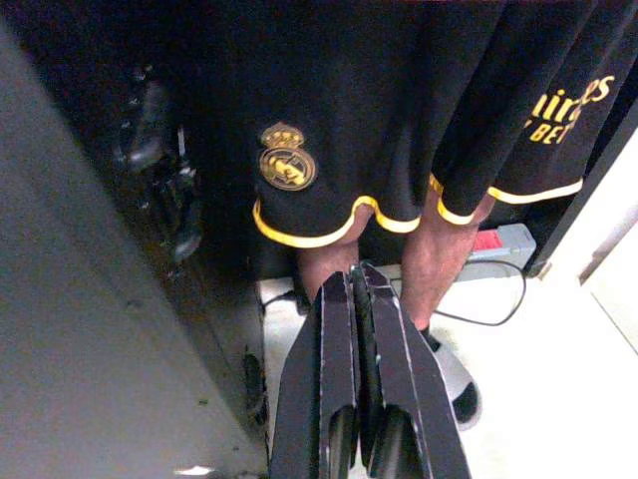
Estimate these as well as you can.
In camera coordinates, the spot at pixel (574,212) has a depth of 0.812 m.
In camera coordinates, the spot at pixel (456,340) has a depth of 0.873 m.
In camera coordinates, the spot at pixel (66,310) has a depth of 0.219 m.
